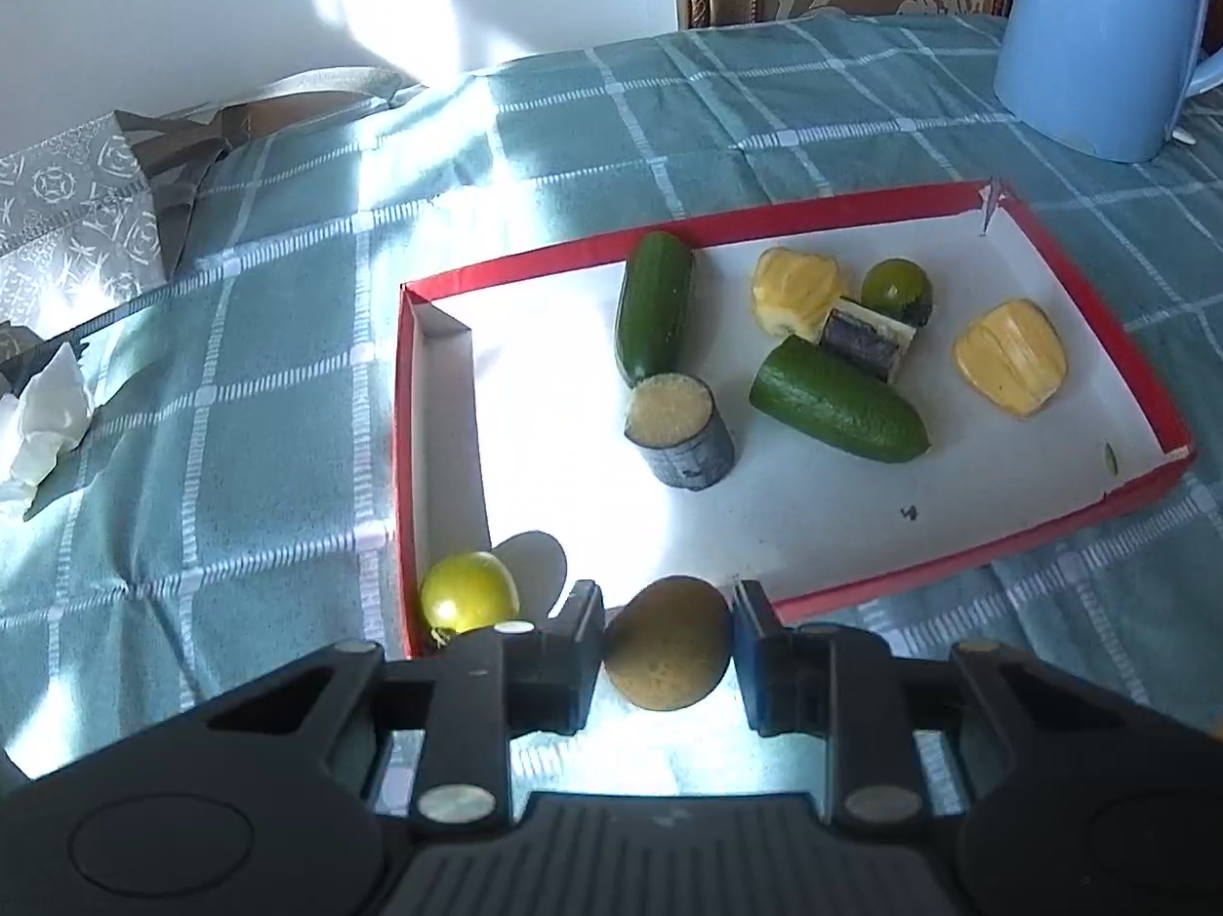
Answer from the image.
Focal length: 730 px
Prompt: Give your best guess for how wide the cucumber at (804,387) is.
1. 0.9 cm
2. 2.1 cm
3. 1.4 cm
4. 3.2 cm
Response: 4

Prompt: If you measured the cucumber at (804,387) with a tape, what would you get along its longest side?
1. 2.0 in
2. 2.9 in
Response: 2

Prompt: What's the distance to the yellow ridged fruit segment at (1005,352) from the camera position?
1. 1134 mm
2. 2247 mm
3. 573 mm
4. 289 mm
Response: 4

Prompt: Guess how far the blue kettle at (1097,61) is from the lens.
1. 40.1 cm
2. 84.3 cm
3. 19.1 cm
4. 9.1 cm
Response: 1

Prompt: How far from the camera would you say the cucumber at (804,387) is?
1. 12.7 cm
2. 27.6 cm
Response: 2

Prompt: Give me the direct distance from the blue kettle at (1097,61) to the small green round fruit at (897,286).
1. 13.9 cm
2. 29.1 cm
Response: 2

